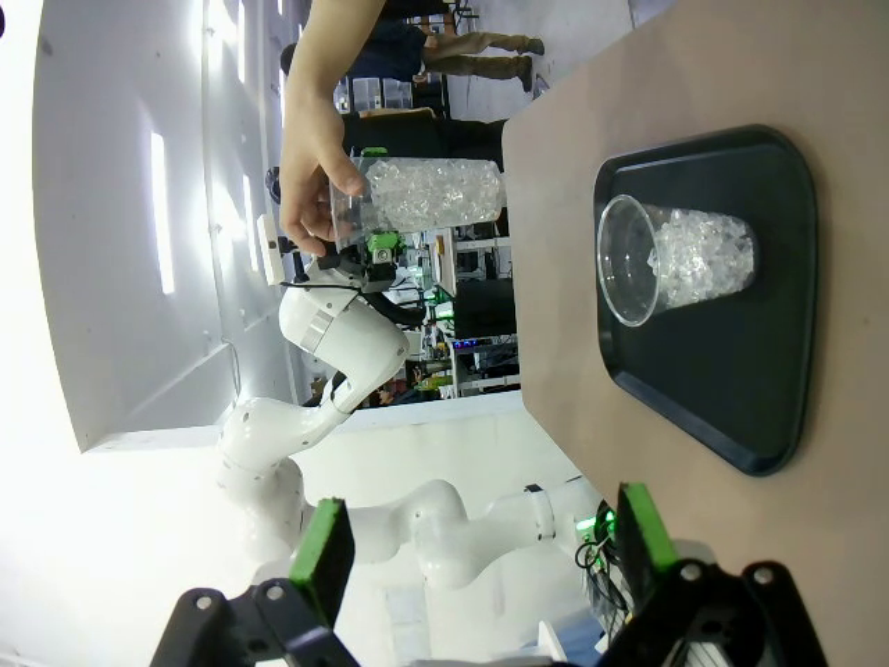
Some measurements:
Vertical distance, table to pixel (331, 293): 332 millimeters
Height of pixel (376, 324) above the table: 283 millimeters
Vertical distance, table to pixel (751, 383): 0 millimeters
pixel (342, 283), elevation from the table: 318 millimeters
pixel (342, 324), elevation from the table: 327 millimeters
